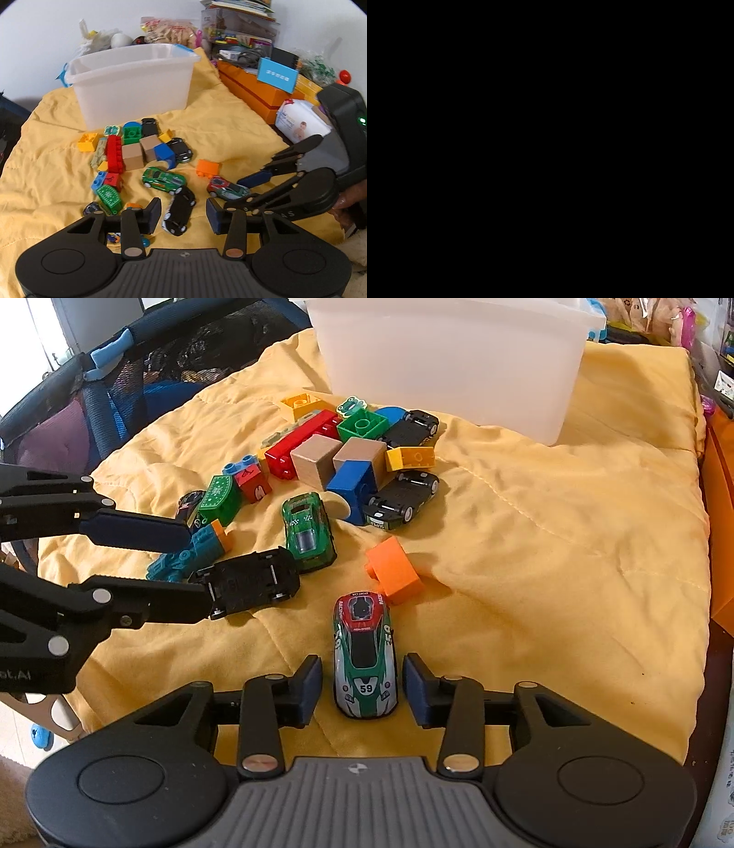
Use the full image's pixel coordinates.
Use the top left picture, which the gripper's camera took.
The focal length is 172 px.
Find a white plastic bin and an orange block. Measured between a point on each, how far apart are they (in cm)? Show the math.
White plastic bin: at (133, 80), depth: about 27.5 cm
Orange block: at (207, 168), depth: about 24.8 cm
Difference across the image: about 20.2 cm
Depth difference = 27.5 - 24.8 = 2.7 cm
Straight-line distance = sqrt(difference across the image^2 + depth difference^2) = sqrt(20.2^2 + 2.7^2) = 20.4 cm
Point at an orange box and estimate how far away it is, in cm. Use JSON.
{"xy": [259, 96], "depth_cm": 38.9}
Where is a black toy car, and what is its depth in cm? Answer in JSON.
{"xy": [180, 213], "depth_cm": 18.9}
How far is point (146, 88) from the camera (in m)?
0.303
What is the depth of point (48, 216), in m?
0.169
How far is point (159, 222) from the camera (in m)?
0.196
